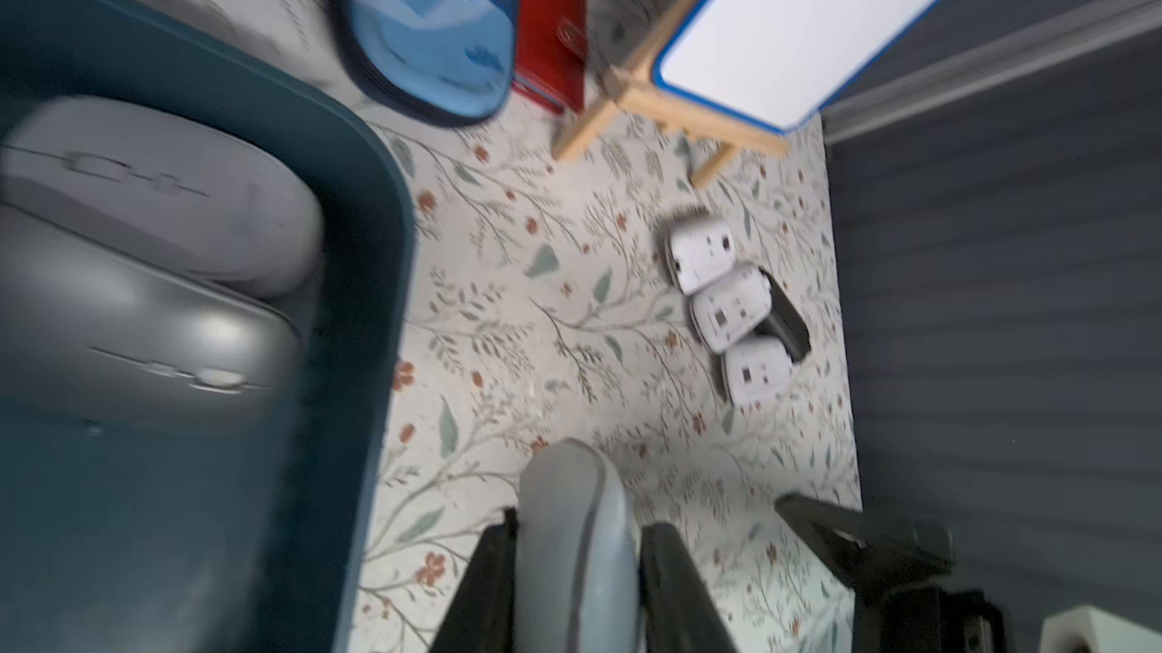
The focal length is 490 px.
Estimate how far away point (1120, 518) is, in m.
0.535
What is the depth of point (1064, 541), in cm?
56.2
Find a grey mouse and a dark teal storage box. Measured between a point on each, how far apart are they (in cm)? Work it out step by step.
Grey mouse: pixel (22, 306), depth ≈ 14.2 cm
Dark teal storage box: pixel (115, 565), depth ≈ 17.4 cm
Offset across the image ≈ 8.8 cm
Depth offset = 17.4 - 14.2 = 3.2 cm
Distance = sqrt(offset across the image^2 + depth offset^2) = sqrt(8.8^2 + 3.2^2) = 9.4 cm
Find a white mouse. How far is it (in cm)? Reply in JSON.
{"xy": [125, 173], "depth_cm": 17.5}
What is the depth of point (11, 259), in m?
0.143
